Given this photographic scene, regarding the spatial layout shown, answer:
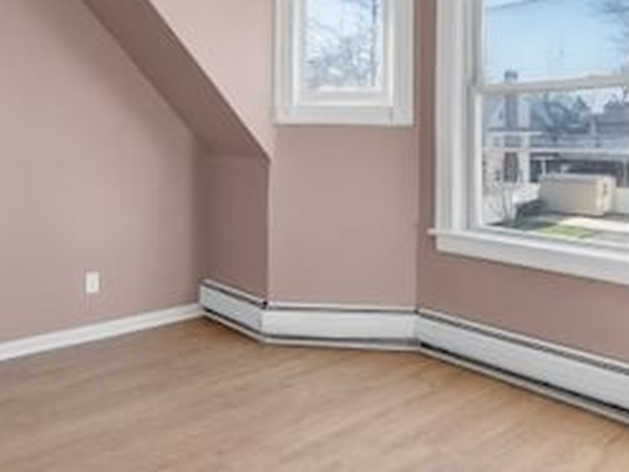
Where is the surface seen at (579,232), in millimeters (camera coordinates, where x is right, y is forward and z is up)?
(1189, 3075, 41)

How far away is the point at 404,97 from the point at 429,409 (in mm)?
1583

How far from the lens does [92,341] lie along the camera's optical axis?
11.9ft

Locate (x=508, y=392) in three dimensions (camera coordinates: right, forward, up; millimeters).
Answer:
(863, 3133, -683)

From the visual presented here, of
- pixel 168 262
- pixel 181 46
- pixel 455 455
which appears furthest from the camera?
pixel 168 262

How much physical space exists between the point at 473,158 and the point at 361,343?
1173mm

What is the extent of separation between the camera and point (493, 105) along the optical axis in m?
3.33

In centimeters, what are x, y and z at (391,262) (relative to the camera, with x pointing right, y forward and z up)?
(41, 364, -12)

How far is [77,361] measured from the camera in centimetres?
334

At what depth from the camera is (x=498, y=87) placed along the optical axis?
127 inches

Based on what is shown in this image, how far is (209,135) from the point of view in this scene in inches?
151

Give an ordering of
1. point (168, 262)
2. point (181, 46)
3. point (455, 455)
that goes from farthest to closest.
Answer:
point (168, 262) → point (181, 46) → point (455, 455)

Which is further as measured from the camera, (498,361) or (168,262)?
(168,262)

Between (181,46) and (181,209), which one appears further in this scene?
(181,209)

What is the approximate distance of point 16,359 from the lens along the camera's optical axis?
131 inches

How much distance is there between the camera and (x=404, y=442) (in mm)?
2606

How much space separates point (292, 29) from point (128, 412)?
2135mm

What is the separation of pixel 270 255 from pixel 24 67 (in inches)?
65.7

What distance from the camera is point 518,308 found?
10.5ft

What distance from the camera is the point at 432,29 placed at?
132 inches

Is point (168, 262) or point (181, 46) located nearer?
point (181, 46)

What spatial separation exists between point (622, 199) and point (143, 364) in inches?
94.0

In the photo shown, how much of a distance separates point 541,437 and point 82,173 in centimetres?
256
